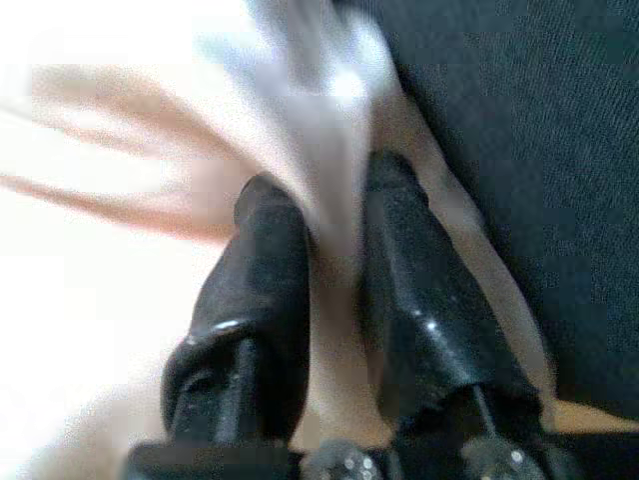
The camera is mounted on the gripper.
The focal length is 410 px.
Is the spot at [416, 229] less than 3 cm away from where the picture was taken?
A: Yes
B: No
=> B: No
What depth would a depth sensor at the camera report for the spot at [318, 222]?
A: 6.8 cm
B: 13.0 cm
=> A: 6.8 cm
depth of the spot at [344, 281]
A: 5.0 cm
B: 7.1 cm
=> B: 7.1 cm
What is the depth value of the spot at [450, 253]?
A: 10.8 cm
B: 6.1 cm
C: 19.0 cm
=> B: 6.1 cm
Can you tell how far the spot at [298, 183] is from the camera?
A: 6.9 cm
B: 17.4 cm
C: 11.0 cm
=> A: 6.9 cm
